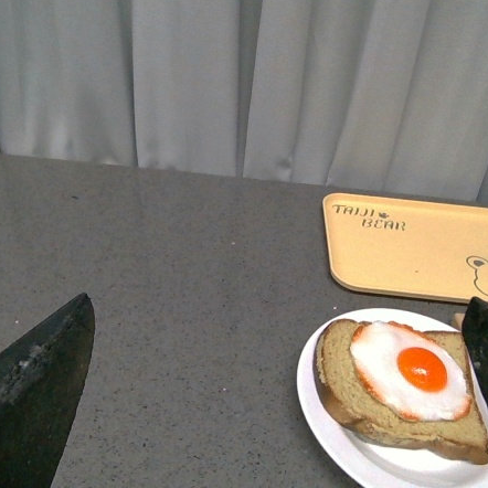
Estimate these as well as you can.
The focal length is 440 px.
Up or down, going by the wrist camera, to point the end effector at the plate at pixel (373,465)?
down
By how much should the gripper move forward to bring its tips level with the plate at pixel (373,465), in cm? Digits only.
11.6
